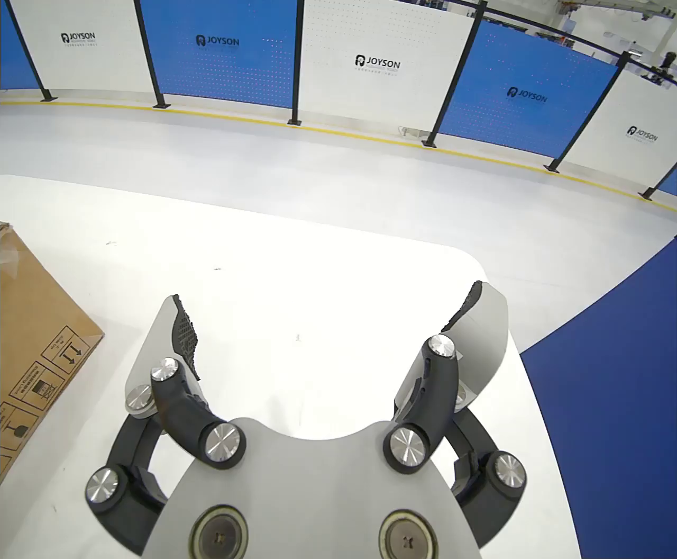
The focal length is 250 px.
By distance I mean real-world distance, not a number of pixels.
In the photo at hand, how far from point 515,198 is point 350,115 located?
179.8 cm

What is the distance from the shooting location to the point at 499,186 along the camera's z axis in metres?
2.308

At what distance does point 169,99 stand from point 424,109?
8.569 feet

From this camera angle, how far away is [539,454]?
25.7cm

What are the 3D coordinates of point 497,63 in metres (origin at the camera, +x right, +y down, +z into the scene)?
(1.588, -1.902, 2.119)

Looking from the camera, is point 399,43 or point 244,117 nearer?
point 399,43

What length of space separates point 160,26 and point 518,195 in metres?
3.564

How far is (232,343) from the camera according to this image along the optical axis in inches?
11.87

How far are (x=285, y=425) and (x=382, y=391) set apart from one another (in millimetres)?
111

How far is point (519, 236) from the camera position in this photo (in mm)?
1782

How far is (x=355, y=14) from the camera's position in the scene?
1.976 meters

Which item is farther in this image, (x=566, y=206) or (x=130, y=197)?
(x=566, y=206)

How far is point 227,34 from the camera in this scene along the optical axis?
212.2cm

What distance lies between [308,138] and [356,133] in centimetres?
61.5

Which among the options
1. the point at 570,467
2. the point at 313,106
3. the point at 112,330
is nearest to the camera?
the point at 112,330

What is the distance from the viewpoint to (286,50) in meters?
2.209

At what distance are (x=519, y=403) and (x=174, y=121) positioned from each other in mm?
3049

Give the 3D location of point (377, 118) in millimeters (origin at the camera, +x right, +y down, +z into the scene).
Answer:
(547, -1594, 2585)

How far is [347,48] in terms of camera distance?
2.164 meters

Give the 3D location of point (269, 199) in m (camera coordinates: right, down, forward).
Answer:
(-0.371, -0.468, 1.663)

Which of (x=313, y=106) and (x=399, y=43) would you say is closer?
(x=399, y=43)

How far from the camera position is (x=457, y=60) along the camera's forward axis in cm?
214.3

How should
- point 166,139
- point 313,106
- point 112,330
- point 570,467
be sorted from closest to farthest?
1. point 112,330
2. point 570,467
3. point 166,139
4. point 313,106
